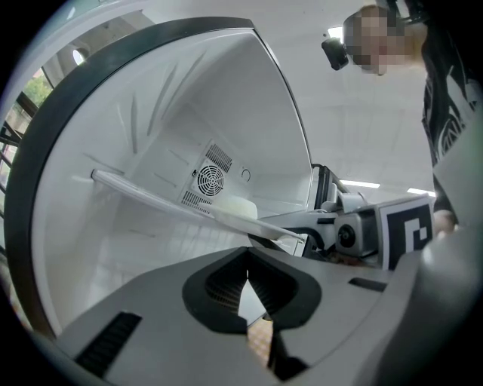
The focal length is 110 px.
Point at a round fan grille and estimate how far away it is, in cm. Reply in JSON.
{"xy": [210, 177], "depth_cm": 29.5}
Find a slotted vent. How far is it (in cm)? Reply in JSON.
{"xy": [215, 154], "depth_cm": 30.3}
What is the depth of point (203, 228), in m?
0.299
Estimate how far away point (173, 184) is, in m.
0.228
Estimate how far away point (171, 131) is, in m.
0.209
